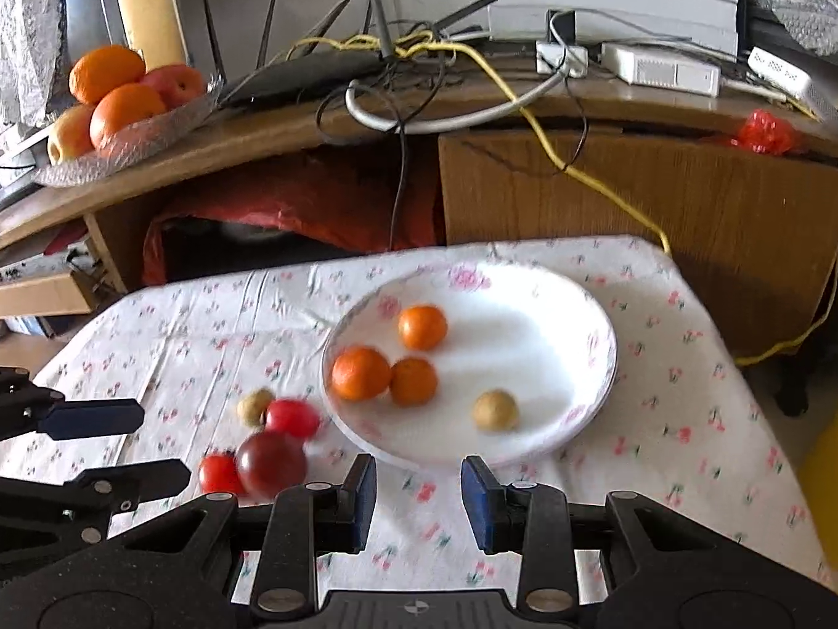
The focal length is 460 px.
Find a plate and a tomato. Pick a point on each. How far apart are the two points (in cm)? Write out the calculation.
Plate: pixel (527, 333), depth ≈ 31.3 cm
Tomato: pixel (291, 417), depth ≈ 27.1 cm
Offset in the image plane ≈ 16.2 cm
Depth offset = 31.3 - 27.1 = 4.2 cm
Total distance = √(offset in the image plane² + depth offset²) = √(16.2² + 4.2²) = 16.7 cm
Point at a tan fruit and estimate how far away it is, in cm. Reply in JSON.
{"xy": [69, 139], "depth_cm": 33.6}
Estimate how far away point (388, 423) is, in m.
0.27
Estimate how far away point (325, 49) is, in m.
0.55
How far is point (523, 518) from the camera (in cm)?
9.7
